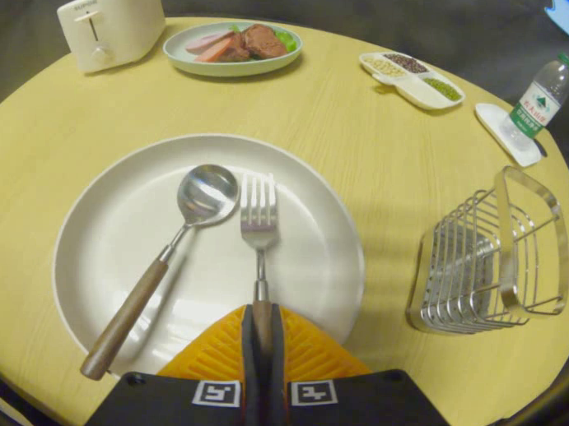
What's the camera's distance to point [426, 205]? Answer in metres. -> 0.236
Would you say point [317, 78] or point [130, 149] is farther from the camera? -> point [317, 78]
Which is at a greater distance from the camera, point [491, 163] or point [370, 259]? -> point [491, 163]
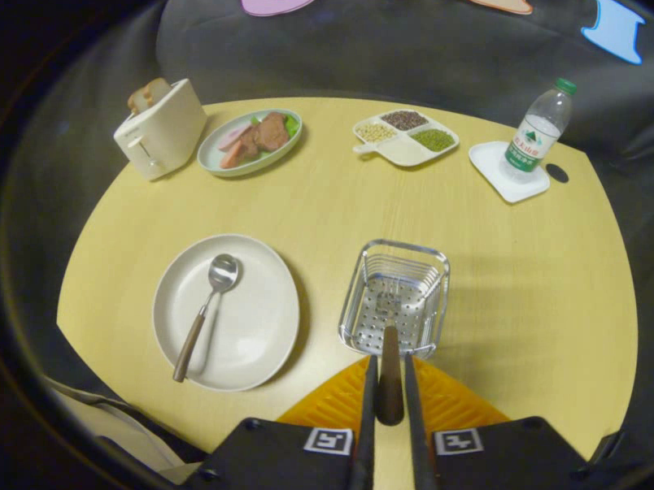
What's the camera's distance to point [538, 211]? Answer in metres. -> 0.320
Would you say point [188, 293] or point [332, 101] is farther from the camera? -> point [332, 101]
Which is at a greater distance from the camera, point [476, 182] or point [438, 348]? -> point [476, 182]
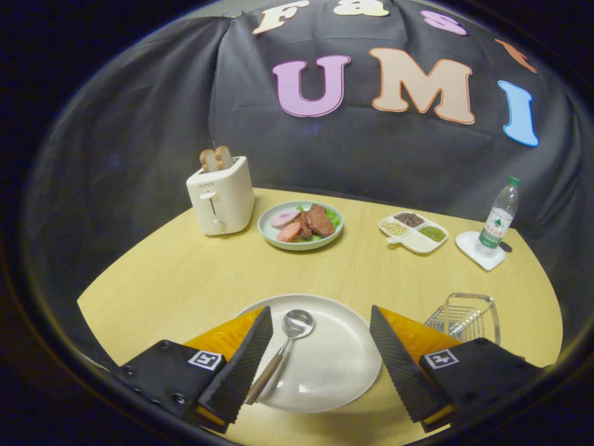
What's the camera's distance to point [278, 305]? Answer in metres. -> 0.286
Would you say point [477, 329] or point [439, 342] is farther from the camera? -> point [477, 329]
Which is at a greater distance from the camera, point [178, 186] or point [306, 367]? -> point [178, 186]
